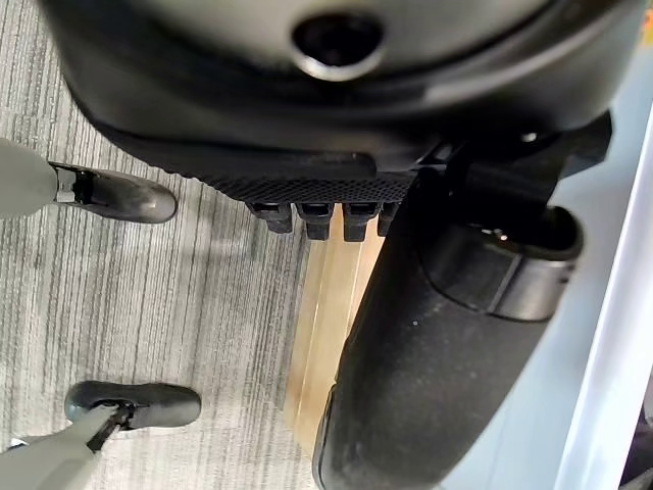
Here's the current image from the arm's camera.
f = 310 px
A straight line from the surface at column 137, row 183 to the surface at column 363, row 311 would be fifty-two centimetres long.
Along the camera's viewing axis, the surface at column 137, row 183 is forty-seven centimetres out.
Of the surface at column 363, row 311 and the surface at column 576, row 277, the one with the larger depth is the surface at column 576, row 277.
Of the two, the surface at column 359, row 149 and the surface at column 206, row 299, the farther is the surface at column 206, row 299.
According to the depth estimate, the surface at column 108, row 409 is forty-six centimetres from the camera.
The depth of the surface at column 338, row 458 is nine centimetres.
